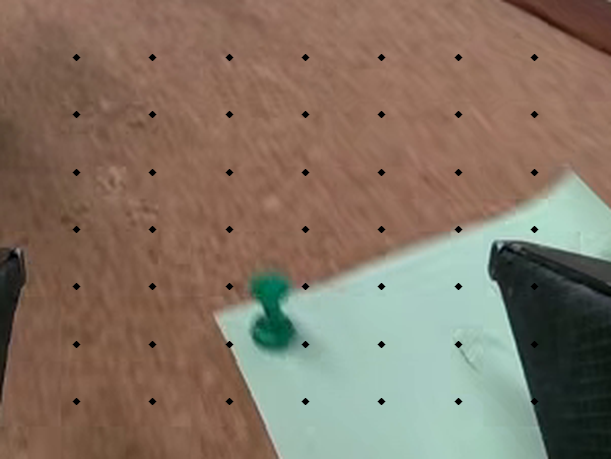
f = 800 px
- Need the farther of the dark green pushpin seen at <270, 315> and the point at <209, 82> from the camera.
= point at <209, 82>
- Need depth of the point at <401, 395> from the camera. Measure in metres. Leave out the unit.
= 0.139
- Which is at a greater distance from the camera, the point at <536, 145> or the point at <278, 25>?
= point at <278, 25>
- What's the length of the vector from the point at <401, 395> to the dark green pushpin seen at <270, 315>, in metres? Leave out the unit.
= 0.025
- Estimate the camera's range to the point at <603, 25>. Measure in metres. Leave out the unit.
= 0.212
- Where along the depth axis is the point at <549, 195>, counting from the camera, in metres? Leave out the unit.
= 0.173
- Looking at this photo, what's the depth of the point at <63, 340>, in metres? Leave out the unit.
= 0.144
